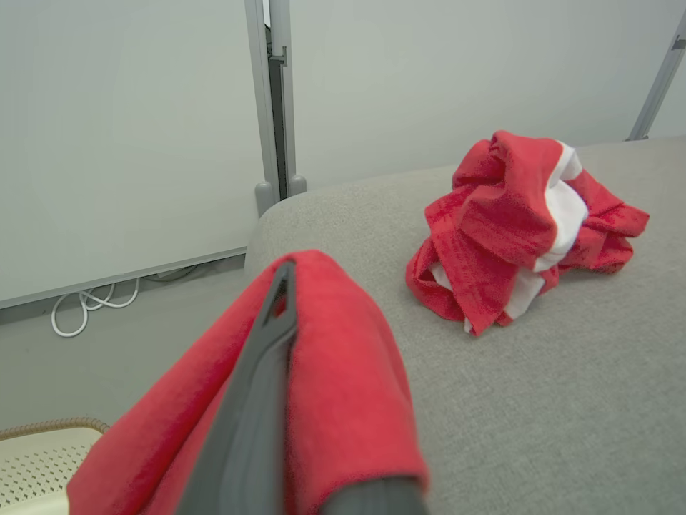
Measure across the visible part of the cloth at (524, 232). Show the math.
Actual span ≈ 14.3 cm
Endpoints: (448, 319), (582, 167)
Apparent span = √((582 − 448)² + (319 − 167)²) = 203 px
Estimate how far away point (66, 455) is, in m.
0.457
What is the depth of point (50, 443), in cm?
44.1
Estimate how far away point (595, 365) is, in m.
0.231
